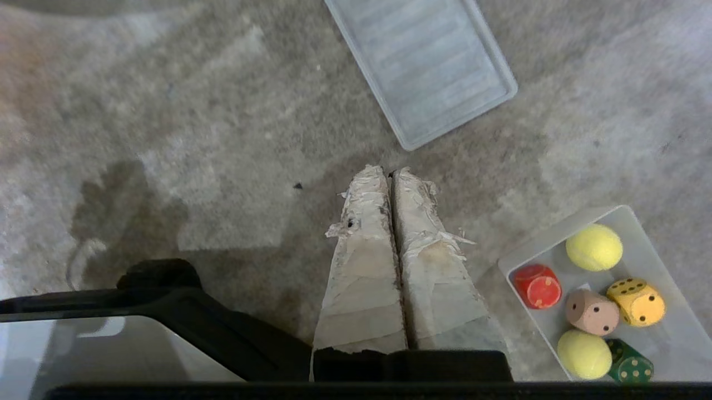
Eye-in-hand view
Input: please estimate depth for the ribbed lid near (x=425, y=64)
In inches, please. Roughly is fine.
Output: 20 inches or so.
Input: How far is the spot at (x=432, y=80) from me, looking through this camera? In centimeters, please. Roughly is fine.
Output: 52 centimeters, roughly.
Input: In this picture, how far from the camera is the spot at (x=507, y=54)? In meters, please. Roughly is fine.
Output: Its depth is about 0.51 meters.
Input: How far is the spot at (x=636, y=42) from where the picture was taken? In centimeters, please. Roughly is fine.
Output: About 50 centimeters.
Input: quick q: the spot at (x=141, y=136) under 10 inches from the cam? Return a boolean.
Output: False
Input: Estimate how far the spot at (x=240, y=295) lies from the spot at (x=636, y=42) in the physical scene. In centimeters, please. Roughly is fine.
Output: About 69 centimeters.
